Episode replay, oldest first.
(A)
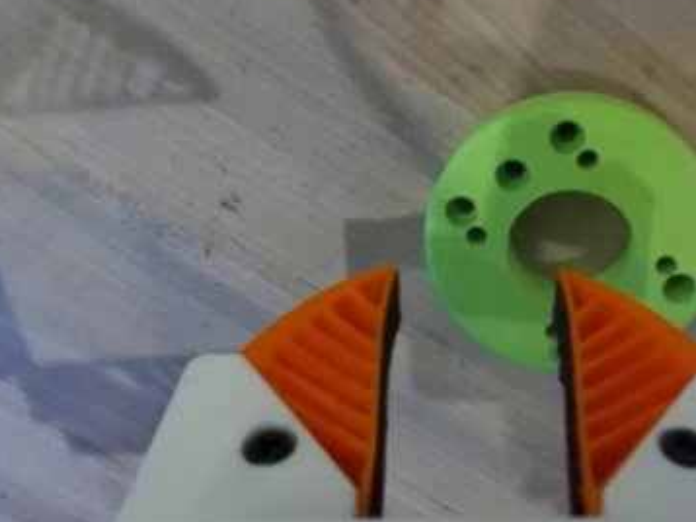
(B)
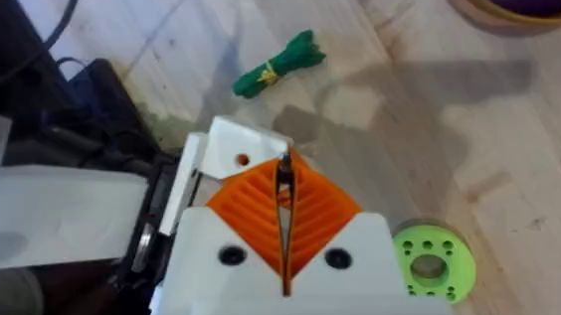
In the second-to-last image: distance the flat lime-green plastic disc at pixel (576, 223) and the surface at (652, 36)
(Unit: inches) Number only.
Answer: 2.4
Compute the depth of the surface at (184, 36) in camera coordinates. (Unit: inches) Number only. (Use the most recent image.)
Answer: 16.6
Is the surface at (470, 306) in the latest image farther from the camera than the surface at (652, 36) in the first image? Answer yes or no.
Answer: yes
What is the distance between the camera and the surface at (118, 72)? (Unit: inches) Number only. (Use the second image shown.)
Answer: 17.9
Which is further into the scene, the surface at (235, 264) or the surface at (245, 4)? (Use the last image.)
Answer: surface at (245, 4)
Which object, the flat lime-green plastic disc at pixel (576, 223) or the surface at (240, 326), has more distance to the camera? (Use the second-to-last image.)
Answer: surface at (240, 326)
